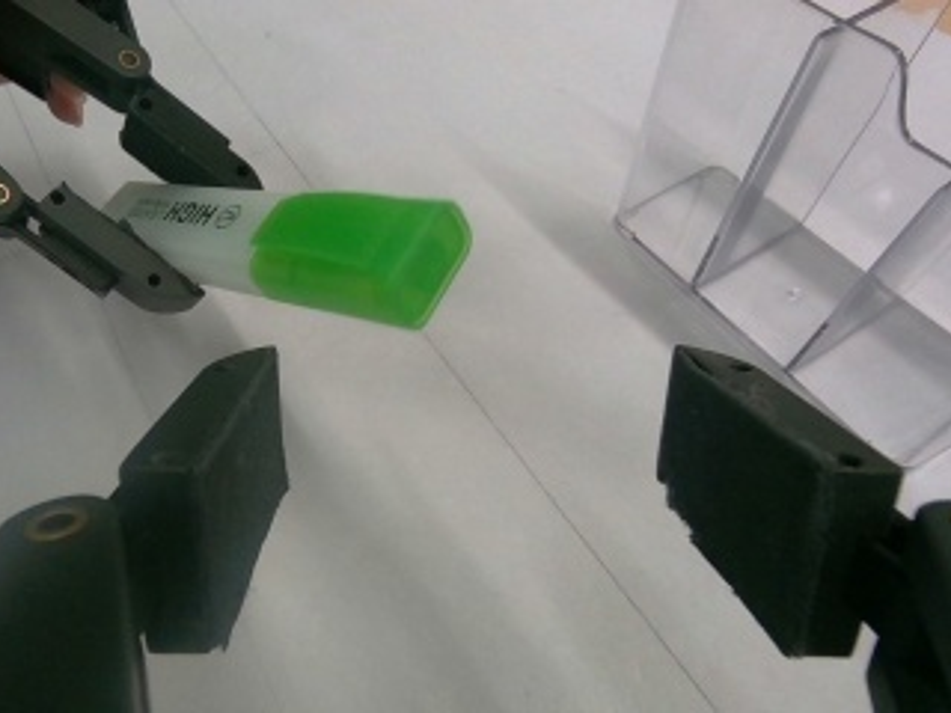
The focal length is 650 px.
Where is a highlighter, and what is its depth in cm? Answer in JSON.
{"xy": [298, 245], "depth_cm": 12.6}
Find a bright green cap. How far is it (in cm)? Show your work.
Location: (364, 259)
Edge pixels: (349, 312), (369, 195)
Size in pixels = sqrt((369 - 349)^2 + (312 - 195)^2) = 119 px
Actual size ≈ 2.3 cm
Depth = focal length * actual size / size in pixels = 650 * 2.3 / 119 = 12.6 cm
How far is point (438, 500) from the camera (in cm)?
19.0
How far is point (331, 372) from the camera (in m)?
0.217
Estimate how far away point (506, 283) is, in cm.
23.4
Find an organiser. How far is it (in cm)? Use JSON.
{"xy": [860, 209], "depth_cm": 15.8}
